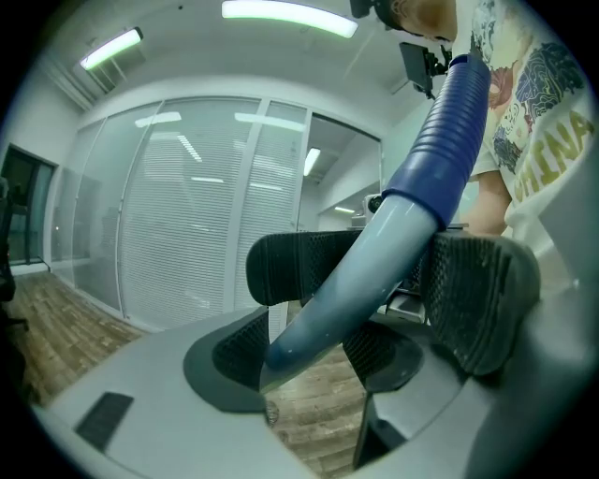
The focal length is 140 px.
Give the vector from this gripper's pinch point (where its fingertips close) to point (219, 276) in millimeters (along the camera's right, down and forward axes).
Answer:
(-669, 258, 898)

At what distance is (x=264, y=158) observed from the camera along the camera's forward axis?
1.091 meters

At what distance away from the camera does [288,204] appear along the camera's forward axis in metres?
1.146

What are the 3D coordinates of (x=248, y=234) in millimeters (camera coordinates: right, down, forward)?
(-426, -25, 1070)

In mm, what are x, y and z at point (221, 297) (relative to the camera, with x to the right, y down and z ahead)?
(-661, 486, 1006)

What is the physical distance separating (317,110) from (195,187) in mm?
1413

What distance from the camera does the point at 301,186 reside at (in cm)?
116.8

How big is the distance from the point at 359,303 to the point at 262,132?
1468 millimetres

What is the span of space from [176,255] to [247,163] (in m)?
0.968

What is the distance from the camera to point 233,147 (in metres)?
1.027

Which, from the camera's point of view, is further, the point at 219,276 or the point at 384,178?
the point at 384,178

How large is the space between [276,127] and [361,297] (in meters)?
1.510

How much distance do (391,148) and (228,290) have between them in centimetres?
210.3

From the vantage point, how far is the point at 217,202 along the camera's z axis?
3.310ft

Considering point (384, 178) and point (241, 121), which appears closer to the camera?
point (241, 121)

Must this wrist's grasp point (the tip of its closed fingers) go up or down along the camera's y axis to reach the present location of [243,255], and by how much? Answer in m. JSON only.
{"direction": "down", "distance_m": 0.092}

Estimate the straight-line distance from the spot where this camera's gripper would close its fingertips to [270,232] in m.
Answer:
1.039

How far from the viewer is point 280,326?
3.636 feet

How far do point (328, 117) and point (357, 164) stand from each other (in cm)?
65.9

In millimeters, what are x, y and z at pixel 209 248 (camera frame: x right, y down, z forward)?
(-736, 86, 993)

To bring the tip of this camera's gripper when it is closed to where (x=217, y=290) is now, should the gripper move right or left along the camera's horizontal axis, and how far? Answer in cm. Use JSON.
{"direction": "left", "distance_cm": 69.4}

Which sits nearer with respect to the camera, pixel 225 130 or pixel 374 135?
pixel 225 130

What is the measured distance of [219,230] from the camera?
101.4 centimetres

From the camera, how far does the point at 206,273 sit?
3.224 ft

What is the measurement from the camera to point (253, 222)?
1.078 m
